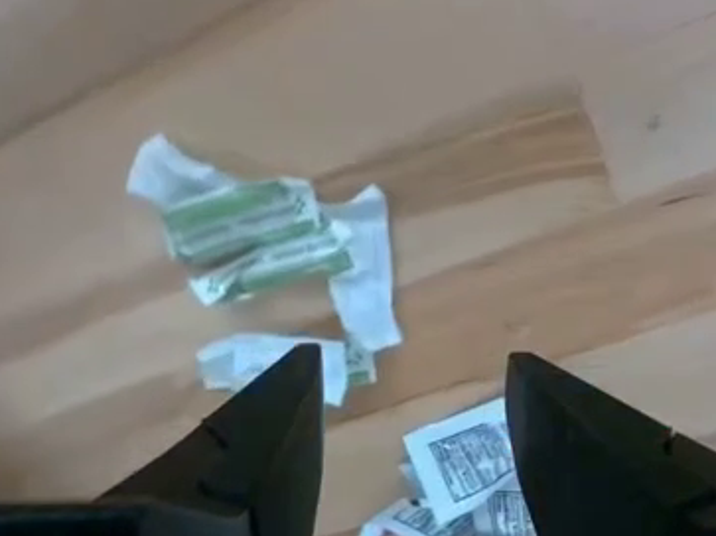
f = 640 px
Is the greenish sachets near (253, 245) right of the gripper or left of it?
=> Easy: left.
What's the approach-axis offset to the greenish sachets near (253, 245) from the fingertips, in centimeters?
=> 10.5 centimeters more.
